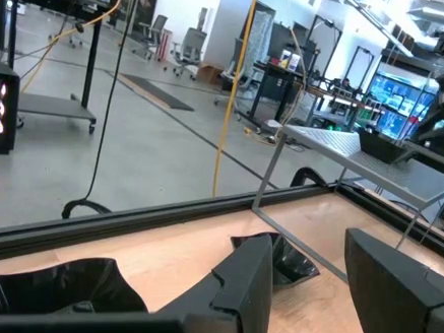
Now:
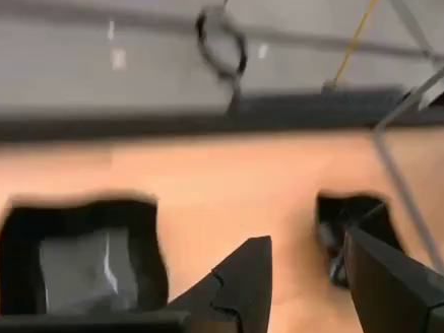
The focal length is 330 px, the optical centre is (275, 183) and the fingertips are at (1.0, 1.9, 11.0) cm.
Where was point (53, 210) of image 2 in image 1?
[25, 274]
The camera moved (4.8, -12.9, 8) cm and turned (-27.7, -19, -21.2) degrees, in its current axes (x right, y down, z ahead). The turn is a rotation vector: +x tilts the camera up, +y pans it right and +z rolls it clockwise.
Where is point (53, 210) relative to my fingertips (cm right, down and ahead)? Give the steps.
Same point in image 1: (25, 274)
Lens distortion: small
Corrected for the turn = (25, 274) rotated by (27.7, 19, 21.2) degrees = (174, 45)
Parallax in y = 45 − 210 = -165 px
Pixels from centre = 45 − 183 = -138 px
Depth = (focal length × move down − pixels from centre × move ahead) ÷ parallax = (330 × (-12.9) − (-138) × 8) ÷ (-165) = (-4257 − (-1104)) ÷ (-165) = -3153 ÷ (-165) = 19.1 cm
Right of the camera ≈ -13.0 cm
Down from the camera ≈ 1.6 cm
From the fingertips = (right, down, depth) − fingertips = (-13.0, 1.6, 19.1) − (1.0, 1.9, 11.0) = (-14.0, -0.3, 8.1) cm
Between the fingers? no
